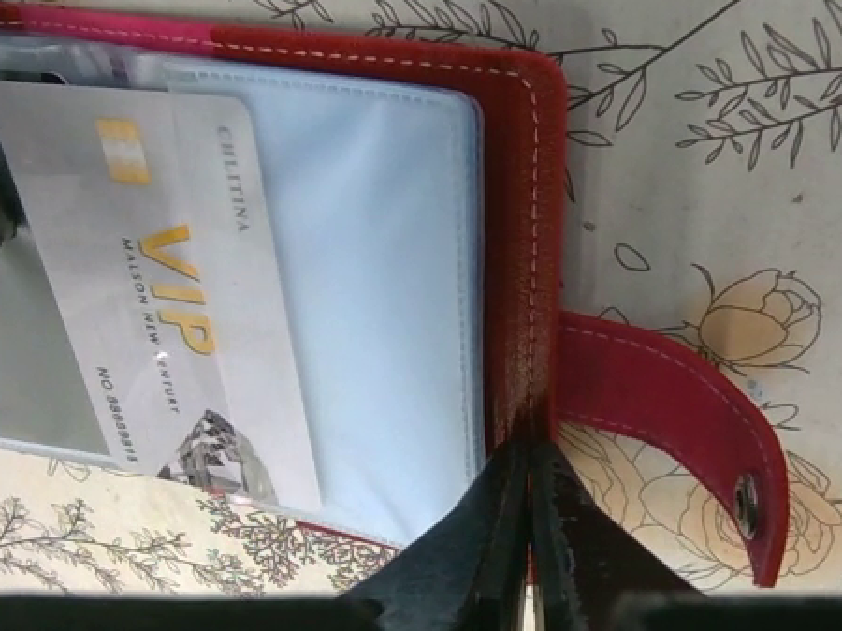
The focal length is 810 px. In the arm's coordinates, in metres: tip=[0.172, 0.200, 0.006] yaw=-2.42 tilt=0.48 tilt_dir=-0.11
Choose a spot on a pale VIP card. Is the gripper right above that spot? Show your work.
Pale VIP card: pixel (131, 161)
Going straight down, the gripper lands at: (537, 445)
Offset right in the image ≈ -0.070 m
Offset up in the image ≈ 0.051 m
Image right, in the arm's axes = (cos(yaw), sin(yaw)) = (cos(-2.42), sin(-2.42)) = (-0.751, -0.661)
Image up, in the arm's axes = (-sin(yaw), cos(yaw)) = (0.661, -0.751)
Move = offset right * image right + offset up * image up = -0.070 * (-0.751, -0.661) + 0.051 * (0.661, -0.751) = (0.086, 0.008) m
Target = tip + move = (0.172, 0.200) + (0.086, 0.008) = (0.258, 0.208) m
Length of the move = sqrt(0.086^2 + 0.008^2) = 0.086 m
Lined up (within 0.02 m)? 0.086 >= 0.02, so no
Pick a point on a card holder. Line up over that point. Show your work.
Card holder: pixel (588, 369)
Going straight down, the gripper lands at: (537, 445)
Offset right in the image ≈ 0.011 m
Offset up in the image ≈ 0.021 m
Image right, in the arm's axes = (cos(yaw), sin(yaw)) = (cos(-2.42), sin(-2.42)) = (-0.751, -0.661)
Image up, in the arm's axes = (-sin(yaw), cos(yaw)) = (0.661, -0.751)
Move = offset right * image right + offset up * image up = 0.011 * (-0.751, -0.661) + 0.021 * (0.661, -0.751) = (0.006, -0.023) m
Target = tip + move = (0.172, 0.200) + (0.006, -0.023) = (0.178, 0.177) m
Length of the move = sqrt(0.006^2 + (-0.023)^2) = 0.024 m
Lined up to begin with (within 0.02 m)? 0.024 >= 0.02, so no
